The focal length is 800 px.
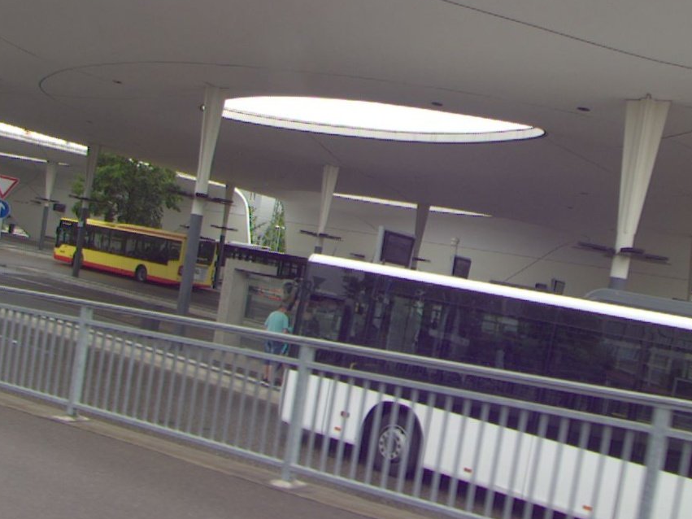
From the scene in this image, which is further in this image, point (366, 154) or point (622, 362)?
point (366, 154)

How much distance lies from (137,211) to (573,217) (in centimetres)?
3115

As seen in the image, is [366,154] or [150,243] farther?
[150,243]

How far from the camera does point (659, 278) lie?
44.1 meters

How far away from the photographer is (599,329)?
10329 mm

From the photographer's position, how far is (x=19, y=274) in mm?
40124

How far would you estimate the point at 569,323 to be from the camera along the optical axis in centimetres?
1058

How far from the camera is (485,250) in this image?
51.4 metres

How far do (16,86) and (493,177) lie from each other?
15.9 m

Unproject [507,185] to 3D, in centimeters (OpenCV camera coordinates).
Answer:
(575, -255, 2829)

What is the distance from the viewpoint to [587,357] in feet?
39.0

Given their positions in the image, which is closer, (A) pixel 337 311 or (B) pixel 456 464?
(B) pixel 456 464

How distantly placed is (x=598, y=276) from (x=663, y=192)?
2374 centimetres

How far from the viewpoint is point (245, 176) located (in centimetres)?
4451

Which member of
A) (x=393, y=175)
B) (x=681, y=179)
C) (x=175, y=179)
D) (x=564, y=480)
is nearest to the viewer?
(x=564, y=480)

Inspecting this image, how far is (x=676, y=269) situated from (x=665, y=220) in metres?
15.2

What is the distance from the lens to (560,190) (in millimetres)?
27227

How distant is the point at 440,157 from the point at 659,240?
1475cm

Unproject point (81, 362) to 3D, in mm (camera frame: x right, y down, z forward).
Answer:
(-2238, 863, 7152)

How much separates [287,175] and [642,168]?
26.7m

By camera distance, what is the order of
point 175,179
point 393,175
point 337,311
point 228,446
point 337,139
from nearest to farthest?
point 228,446, point 337,311, point 337,139, point 393,175, point 175,179

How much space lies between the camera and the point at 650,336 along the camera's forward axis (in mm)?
9930

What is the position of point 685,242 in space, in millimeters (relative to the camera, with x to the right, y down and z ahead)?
(15697, -769, 35631)
